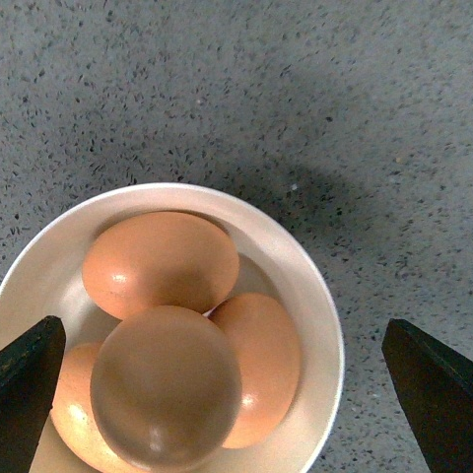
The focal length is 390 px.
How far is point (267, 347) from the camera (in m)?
0.14
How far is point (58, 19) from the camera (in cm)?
17.6
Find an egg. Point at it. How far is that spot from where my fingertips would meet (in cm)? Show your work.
Where the fingertips would meet: at (215, 329), depth: about 10.0 cm
Egg: at (159, 258), depth: about 13.4 cm
Ahead = object depth - fingertip depth = 13.4 - 10.0 = 3.4 cm
Right of the fingertips: about -1.7 cm
Down from the fingertips: about -1.7 cm
Straight-line distance = sqrt(ahead^2 + right^2 + down^2) = sqrt(3.4^2 + (-1.7)^2 + (-1.7)^2) = 4.2 cm
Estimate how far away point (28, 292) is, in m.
0.14
